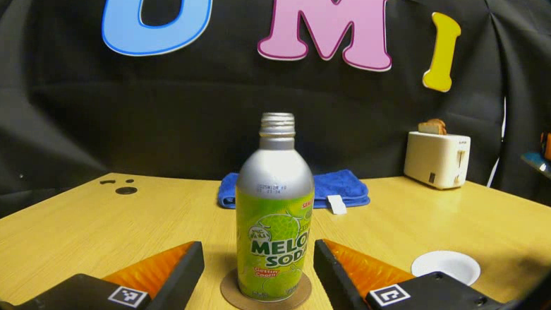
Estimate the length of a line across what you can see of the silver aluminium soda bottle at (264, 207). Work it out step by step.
Real size: about 5.5 cm
Opposite edges: (235, 207), (312, 207)
Size in pixels = 312 - 235 = 77 px
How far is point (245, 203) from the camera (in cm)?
15.2
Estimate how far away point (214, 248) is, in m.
0.265
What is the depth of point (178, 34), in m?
0.407
